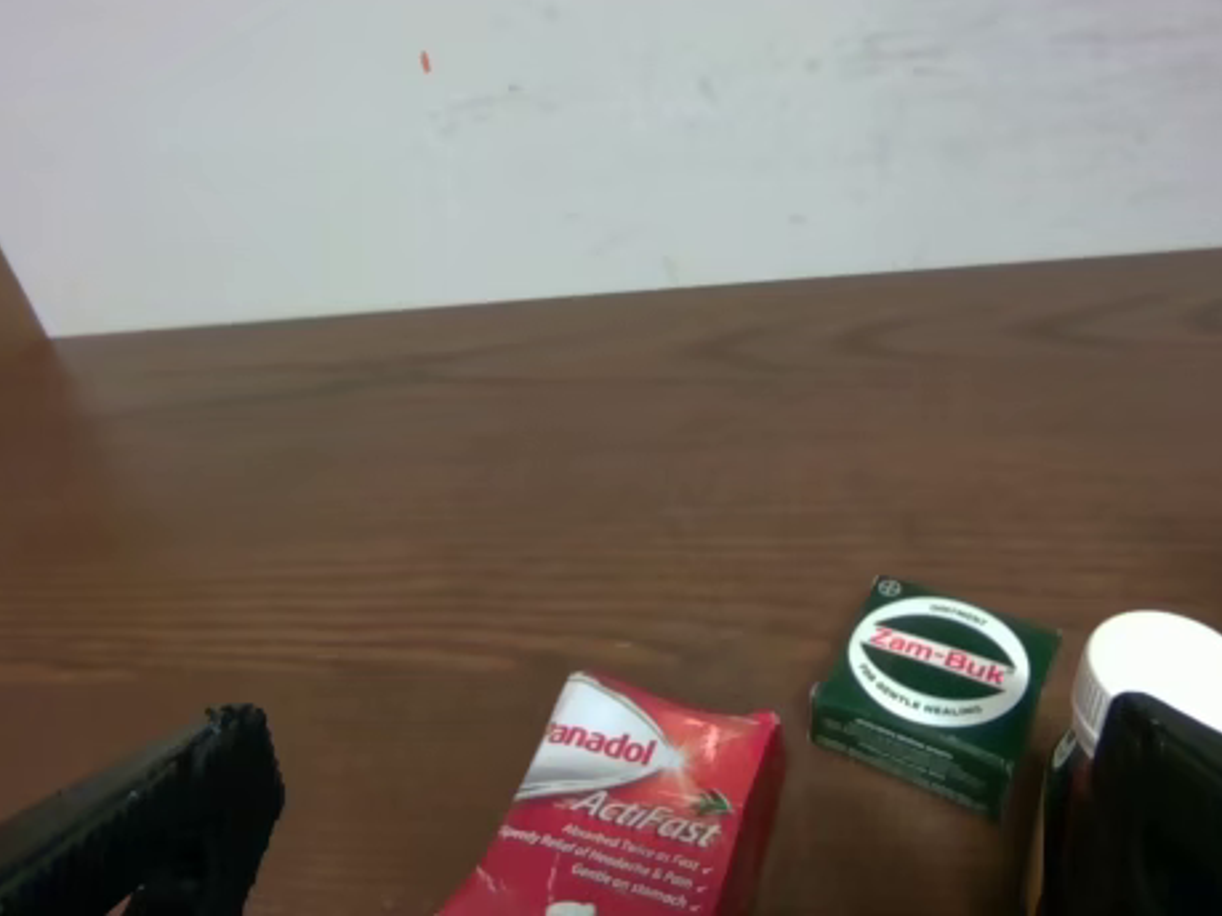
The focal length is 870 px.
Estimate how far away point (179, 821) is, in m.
0.078
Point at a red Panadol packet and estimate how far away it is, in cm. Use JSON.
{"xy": [637, 824], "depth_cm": 22.8}
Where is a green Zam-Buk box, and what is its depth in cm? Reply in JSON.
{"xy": [927, 698], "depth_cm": 26.5}
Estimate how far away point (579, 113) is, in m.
0.569
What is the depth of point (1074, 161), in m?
0.555
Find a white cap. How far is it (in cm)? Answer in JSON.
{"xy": [1156, 653], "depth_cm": 16.7}
